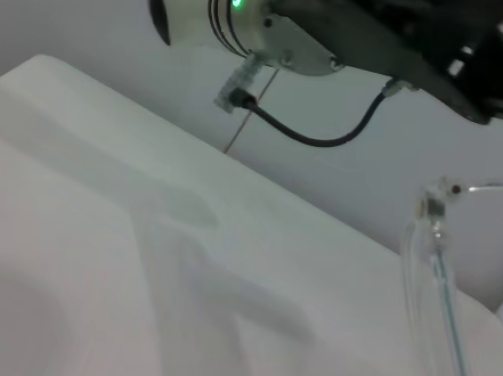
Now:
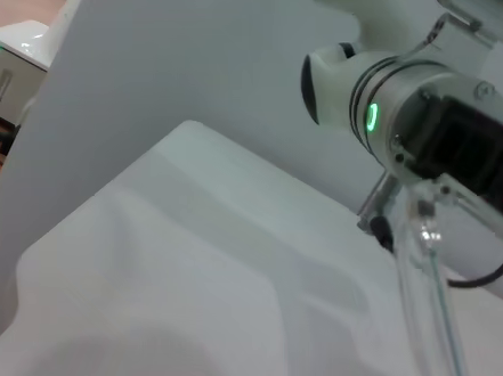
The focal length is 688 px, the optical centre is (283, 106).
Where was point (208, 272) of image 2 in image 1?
[50, 206]
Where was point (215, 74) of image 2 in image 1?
[68, 6]
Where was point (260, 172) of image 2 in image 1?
[118, 109]
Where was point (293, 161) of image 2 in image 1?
[155, 98]
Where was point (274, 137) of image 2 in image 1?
[134, 73]
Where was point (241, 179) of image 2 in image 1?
[95, 115]
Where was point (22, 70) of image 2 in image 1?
out of view
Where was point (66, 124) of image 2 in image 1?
out of view
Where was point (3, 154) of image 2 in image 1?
out of view
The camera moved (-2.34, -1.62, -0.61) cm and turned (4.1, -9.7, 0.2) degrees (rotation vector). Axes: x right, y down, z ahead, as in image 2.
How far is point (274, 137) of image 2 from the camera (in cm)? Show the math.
Same point in image 1: (134, 73)
Lens distortion: small
With the camera's turn undone = (134, 73) rotated by (-4.1, 9.7, -0.2) degrees = (253, 123)
Shift in x = 253 - 274 = -21 px
Pixels from centre = 253 - 283 = -30 px
Depth = (focal length * move right - pixels from centre * move ahead) / shift = (688 * (-2.34) - (-30) * (-0.61)) / (-21) = (-1609.92 - 18.3) / (-21) = -1628.22 / (-21) = 77.5 cm
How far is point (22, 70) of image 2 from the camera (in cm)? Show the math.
Same point in image 1: out of view, so can't triangulate
Depth by eye ~ 220.5 cm
